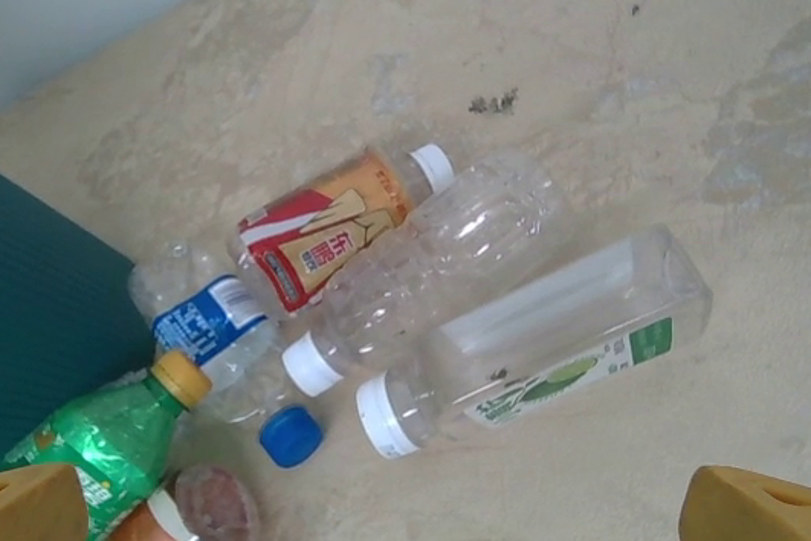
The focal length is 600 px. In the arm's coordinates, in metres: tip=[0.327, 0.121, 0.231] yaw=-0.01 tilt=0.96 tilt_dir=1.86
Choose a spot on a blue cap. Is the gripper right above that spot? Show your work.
Blue cap: at (292, 434)
Spot straight below the gripper: (570, 533)
Error right in the picture ≈ -0.132 m
Error up in the picture ≈ 0.049 m
Picture right, in the arm's axes = (cos(yaw), sin(yaw)) = (cos(-0.01), sin(-0.01)) = (1.000, -0.010)
Picture up, in the arm's axes = (-sin(yaw), cos(yaw)) = (0.010, 1.000)
Move = error right * picture right + error up * picture up = -0.132 * (1.000, -0.010) + 0.049 * (0.010, 1.000) = (-0.132, 0.050) m
Goal = tip + move = (0.327, 0.121) + (-0.132, 0.050) = (0.195, 0.171) m
Length of the move = sqrt((-0.132)^2 + 0.050^2) = 0.141 m
Lined up (within 0.02 m)? 0.141 >= 0.02, so no
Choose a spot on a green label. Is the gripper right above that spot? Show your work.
Green label: at (526, 395)
Spot straight below the gripper: (570, 533)
Error right in the picture ≈ -0.008 m
Error up in the picture ≈ 0.057 m
Picture right, in the arm's axes = (cos(yaw), sin(yaw)) = (cos(-0.01), sin(-0.01)) = (1.000, -0.010)
Picture up, in the arm's axes = (-sin(yaw), cos(yaw)) = (0.010, 1.000)
Move = error right * picture right + error up * picture up = -0.008 * (1.000, -0.010) + 0.057 * (0.010, 1.000) = (-0.007, 0.057) m
Goal = tip + move = (0.327, 0.121) + (-0.007, 0.057) = (0.320, 0.178) m
Length of the move = sqrt((-0.007)^2 + 0.057^2) = 0.057 m
Lined up (within 0.02 m)? 0.057 >= 0.02, so no
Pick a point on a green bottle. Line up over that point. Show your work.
Green bottle: at (112, 433)
Spot straight below the gripper: (570, 533)
Error right in the picture ≈ -0.194 m
Error up in the picture ≈ 0.042 m
Picture right, in the arm's axes = (cos(yaw), sin(yaw)) = (cos(-0.01), sin(-0.01)) = (1.000, -0.010)
Picture up, in the arm's axes = (-sin(yaw), cos(yaw)) = (0.010, 1.000)
Move = error right * picture right + error up * picture up = -0.194 * (1.000, -0.010) + 0.042 * (0.010, 1.000) = (-0.194, 0.044) m
Goal = tip + move = (0.327, 0.121) + (-0.194, 0.044) = (0.133, 0.165) m
Length of the move = sqrt((-0.194)^2 + 0.044^2) = 0.199 m
Lined up before moving (within 0.02 m)? 0.199 >= 0.02, so no
